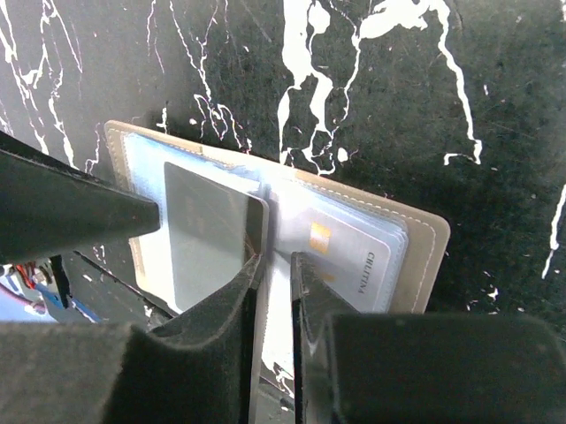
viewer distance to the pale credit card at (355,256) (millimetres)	134
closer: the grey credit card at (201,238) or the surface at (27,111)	grey credit card at (201,238)
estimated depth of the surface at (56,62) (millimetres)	212
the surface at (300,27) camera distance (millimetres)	122
